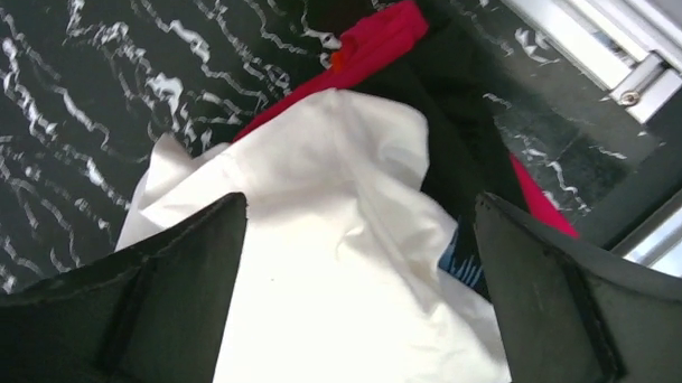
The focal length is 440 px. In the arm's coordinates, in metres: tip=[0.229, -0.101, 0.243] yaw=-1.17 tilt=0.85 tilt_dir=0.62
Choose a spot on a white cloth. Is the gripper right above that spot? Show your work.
White cloth: pixel (347, 320)
Where the gripper would land: (403, 171)
Error right in the image ≈ -0.028 m
Error up in the image ≈ -0.082 m
Image right, in the arm's axes = (cos(yaw), sin(yaw)) = (cos(-1.17), sin(-1.17)) = (0.390, -0.921)
Image up, in the arm's axes = (-sin(yaw), cos(yaw)) = (0.921, 0.390)
Move = error right × image right + error up × image up = -0.028 × (0.390, -0.921) + (-0.082) × (0.921, 0.390) = (-0.086, -0.006) m
Goal = tip + move = (0.229, -0.101) + (-0.086, -0.006) = (0.143, -0.107) m
Length of the move = √((-0.086)² + (-0.006)²) = 0.086 m
Lined up (within 0.02 m)? 0.086 ≥ 0.02, so no
